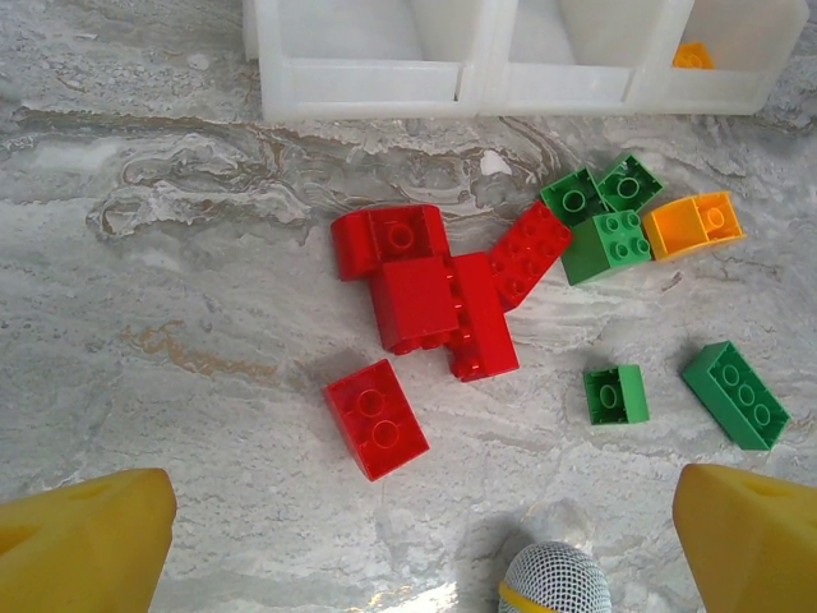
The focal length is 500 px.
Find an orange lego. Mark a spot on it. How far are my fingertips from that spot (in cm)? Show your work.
Where the fingertips would meet: pixel (421, 496), depth ≈ 9.3 cm
Orange lego: pixel (691, 224), depth ≈ 30.7 cm
Ahead = object depth - fingertip depth = 30.7 - 9.3 = 21.4 cm
Right of the fingertips ≈ 17.0 cm
Down from the fingertips ≈ -8.7 cm
Total distance = √(ahead² + right² + down²) = √(21.4² + 17.0² + (-8.7)²) = 28.7 cm
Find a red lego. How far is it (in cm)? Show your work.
Position in the image: (370, 408)
Edge pixels: (354, 374), (398, 466)
Span in the image = √((398 - 354)² + (466 - 374)²) = 102 px
Actual span ≈ 4.7 cm
Depth = focal length · actual span / span in the image = 500 · 4.7 / 102 = 23.0 cm
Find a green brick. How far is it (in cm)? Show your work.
Position in the image: (719, 376)
Edge pixels: (701, 353), (774, 443)
Span in the image = √((774 - 701)² + (443 - 353)²) = 116 px
Actual span ≈ 6.9 cm
Depth = focal length · actual span / span in the image = 500 · 6.9 / 116 = 29.7 cm
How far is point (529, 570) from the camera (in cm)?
22.9
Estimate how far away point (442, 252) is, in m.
0.27
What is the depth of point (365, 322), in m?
0.27
